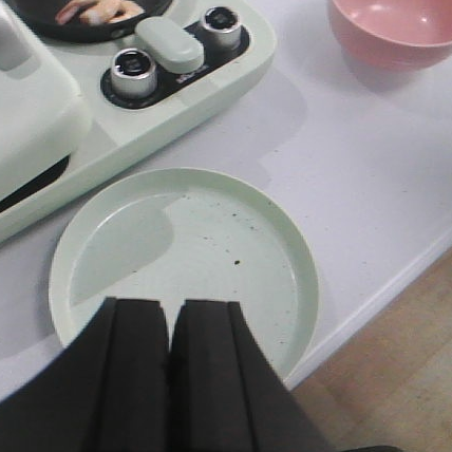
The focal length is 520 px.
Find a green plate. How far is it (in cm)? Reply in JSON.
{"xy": [183, 255], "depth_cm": 38.4}
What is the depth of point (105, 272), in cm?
37.6
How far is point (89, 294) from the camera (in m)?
0.367
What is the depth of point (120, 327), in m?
0.102
